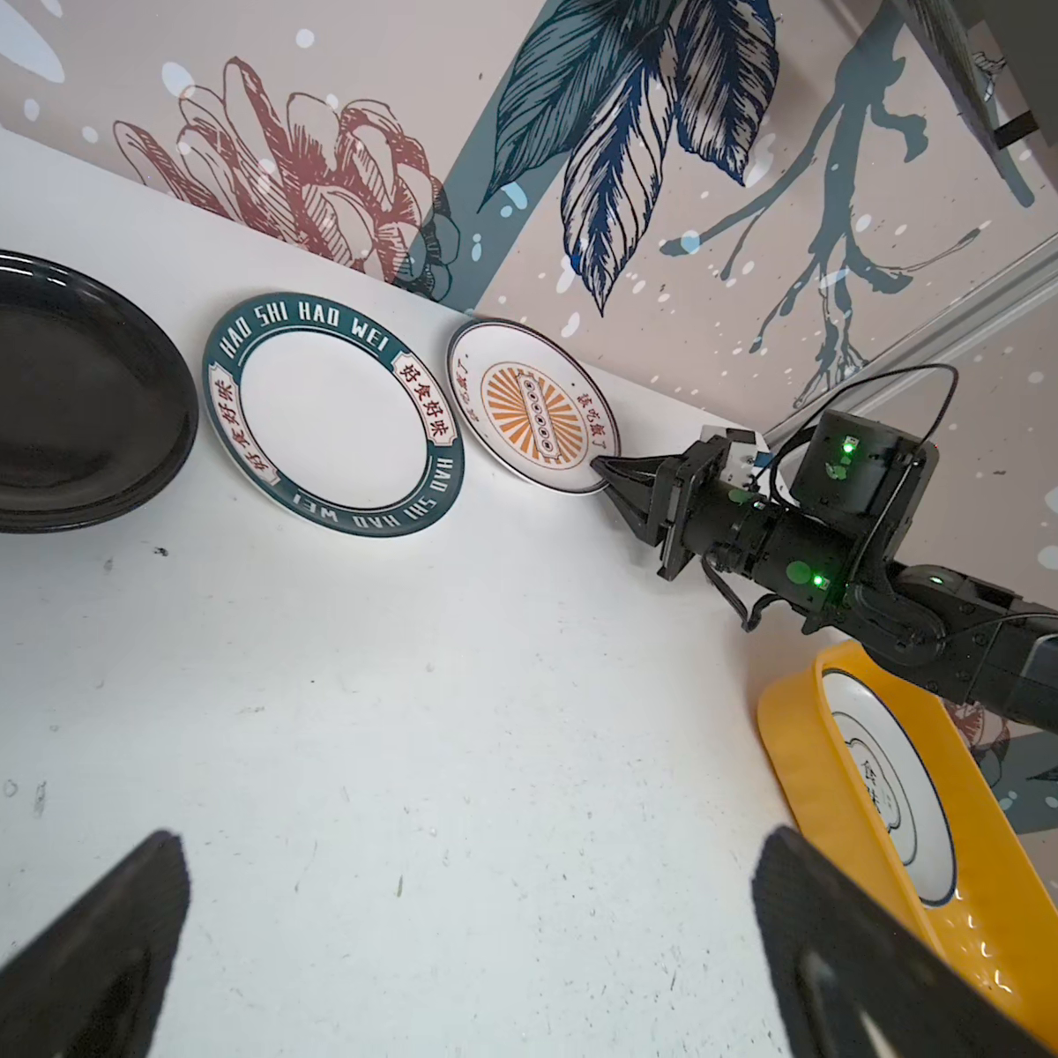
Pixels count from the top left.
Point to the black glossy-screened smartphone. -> Not in this picture.
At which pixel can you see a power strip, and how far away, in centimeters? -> Not found.
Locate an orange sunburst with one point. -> [528, 404]
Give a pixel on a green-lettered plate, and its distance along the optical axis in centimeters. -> [337, 413], 40.0 centimeters
